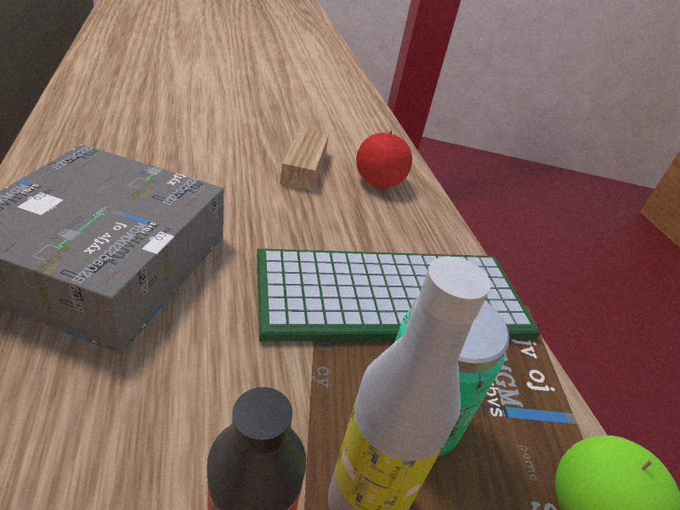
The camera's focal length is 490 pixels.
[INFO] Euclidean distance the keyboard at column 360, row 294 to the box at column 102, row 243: 26 centimeters
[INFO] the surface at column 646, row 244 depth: 229 centimeters
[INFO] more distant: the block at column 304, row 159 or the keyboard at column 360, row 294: The block
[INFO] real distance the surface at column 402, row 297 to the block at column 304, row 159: 27 centimeters
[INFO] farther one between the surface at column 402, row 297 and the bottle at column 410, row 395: The surface at column 402, row 297
